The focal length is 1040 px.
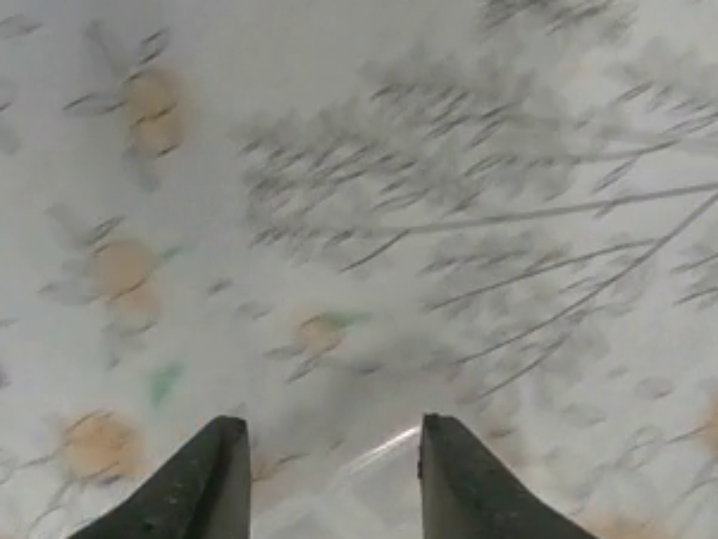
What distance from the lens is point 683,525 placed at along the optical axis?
22.2 cm

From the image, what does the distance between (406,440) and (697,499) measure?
0.209 ft

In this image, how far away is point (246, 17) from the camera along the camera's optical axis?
0.629ft

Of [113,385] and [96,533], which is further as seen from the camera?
[113,385]

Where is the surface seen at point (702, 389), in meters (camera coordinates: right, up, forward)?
(0.070, -0.025, 0.211)

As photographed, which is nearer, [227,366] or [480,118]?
[480,118]

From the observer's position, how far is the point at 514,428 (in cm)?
21.7

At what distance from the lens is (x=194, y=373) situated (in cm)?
21.8

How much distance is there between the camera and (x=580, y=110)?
0.193 meters

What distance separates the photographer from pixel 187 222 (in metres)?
0.207

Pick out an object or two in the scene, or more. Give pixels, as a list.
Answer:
- colourless see-through jar [332, 530]

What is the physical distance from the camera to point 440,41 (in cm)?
19.1

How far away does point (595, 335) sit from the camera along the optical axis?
208 millimetres

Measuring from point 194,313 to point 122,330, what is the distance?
16 millimetres

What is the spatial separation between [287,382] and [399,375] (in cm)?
2.4

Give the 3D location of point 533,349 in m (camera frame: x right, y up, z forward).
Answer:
(0.035, -0.016, 0.211)

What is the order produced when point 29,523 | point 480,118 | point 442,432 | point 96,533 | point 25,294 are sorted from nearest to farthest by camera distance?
point 96,533 < point 442,432 < point 480,118 < point 25,294 < point 29,523
